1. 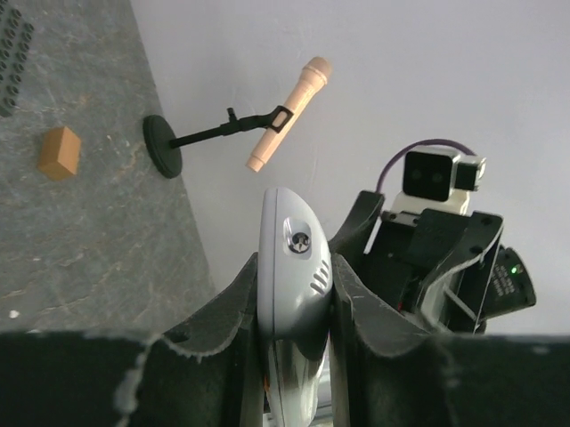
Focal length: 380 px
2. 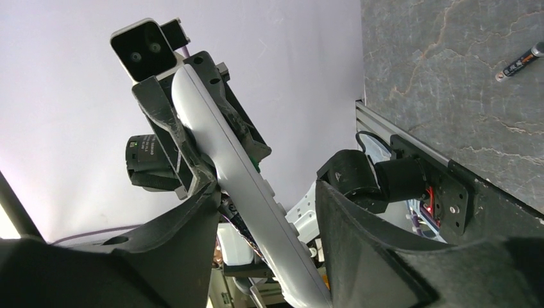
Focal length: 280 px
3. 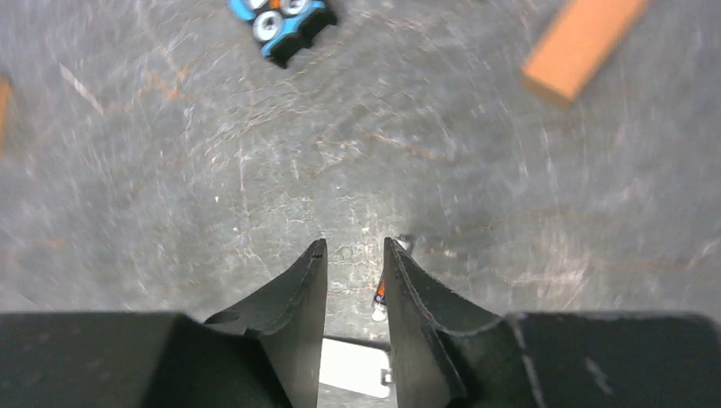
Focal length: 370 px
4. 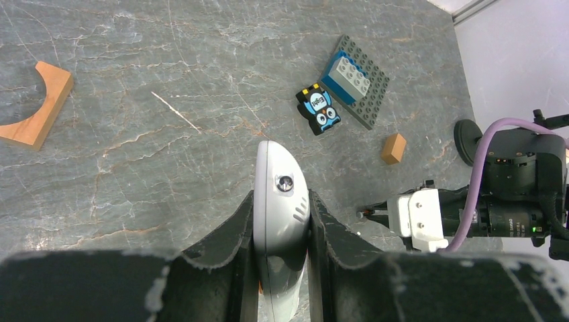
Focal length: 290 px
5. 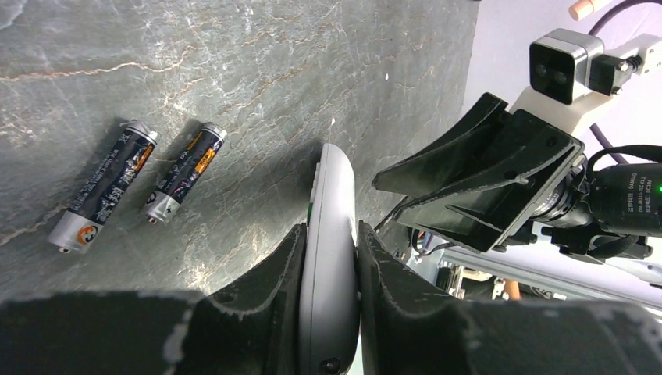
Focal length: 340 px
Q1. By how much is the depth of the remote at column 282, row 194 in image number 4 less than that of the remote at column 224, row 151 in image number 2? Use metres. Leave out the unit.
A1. 0.029

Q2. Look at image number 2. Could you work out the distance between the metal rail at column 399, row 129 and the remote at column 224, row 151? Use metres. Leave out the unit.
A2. 0.417

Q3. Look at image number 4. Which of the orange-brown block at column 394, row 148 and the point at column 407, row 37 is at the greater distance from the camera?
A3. point at column 407, row 37

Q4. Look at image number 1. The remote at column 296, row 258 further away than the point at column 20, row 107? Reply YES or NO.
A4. NO

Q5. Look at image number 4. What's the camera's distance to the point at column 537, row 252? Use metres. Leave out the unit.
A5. 0.652

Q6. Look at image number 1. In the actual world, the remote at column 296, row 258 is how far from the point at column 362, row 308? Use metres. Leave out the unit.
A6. 0.021

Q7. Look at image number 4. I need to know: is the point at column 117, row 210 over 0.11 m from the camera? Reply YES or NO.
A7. YES

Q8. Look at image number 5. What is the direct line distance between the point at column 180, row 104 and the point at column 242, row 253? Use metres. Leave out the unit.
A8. 0.082

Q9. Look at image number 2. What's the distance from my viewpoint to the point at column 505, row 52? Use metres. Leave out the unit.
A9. 0.241

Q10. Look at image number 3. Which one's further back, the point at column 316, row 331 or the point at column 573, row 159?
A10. point at column 573, row 159

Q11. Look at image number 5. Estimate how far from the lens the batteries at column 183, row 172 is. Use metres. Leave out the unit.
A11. 0.120

